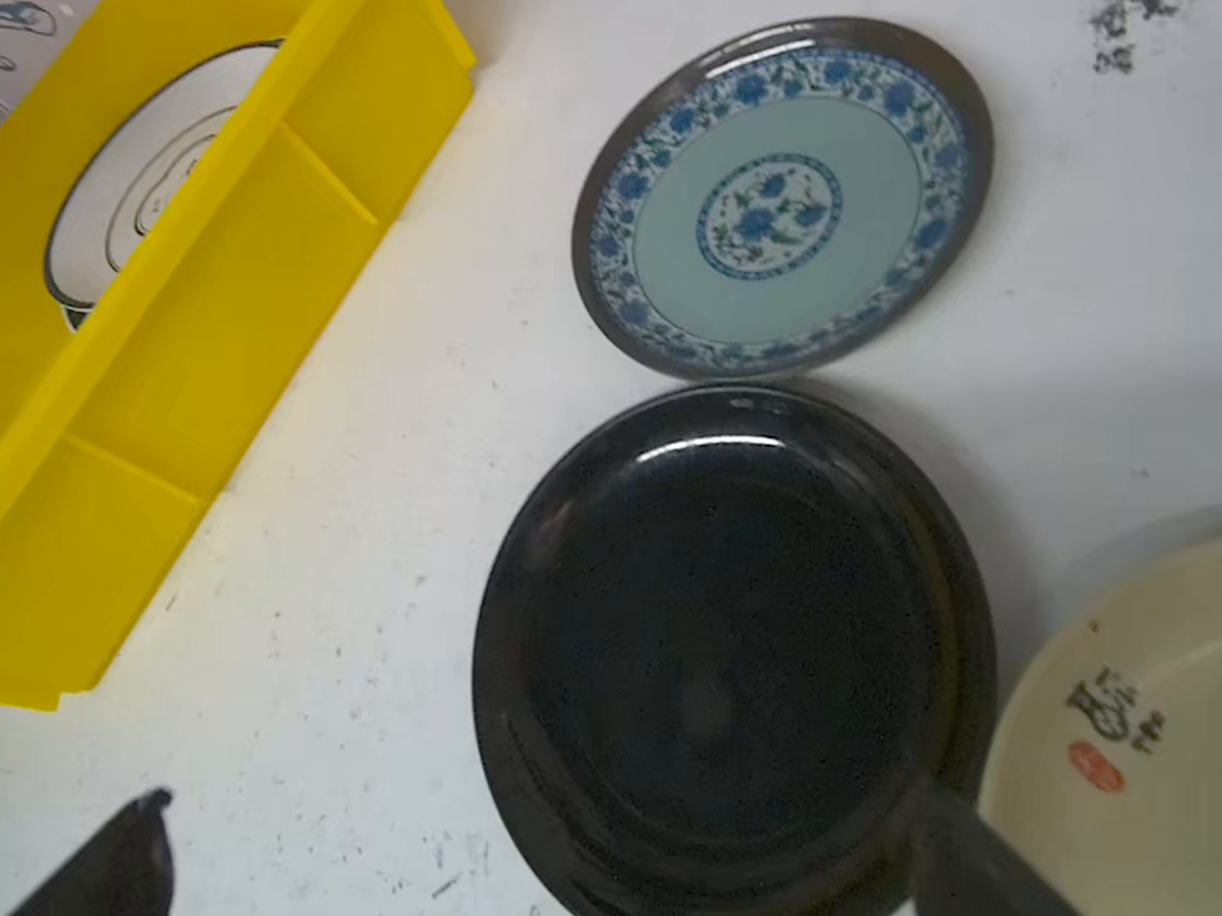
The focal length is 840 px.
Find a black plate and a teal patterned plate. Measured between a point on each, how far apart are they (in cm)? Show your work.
Black plate: at (734, 648), depth ≈ 25.0 cm
Teal patterned plate: at (784, 191), depth ≈ 31.8 cm
Difference in the image plane ≈ 14.4 cm
Depth difference = 31.8 - 25.0 = 6.8 cm
Total distance = sqrt(difference in the image plane^2 + depth difference^2) = sqrt(14.4^2 + 6.8^2) = 15.9 cm
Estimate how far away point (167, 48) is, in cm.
53.5
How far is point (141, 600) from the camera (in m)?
0.381
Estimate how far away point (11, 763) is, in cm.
38.3
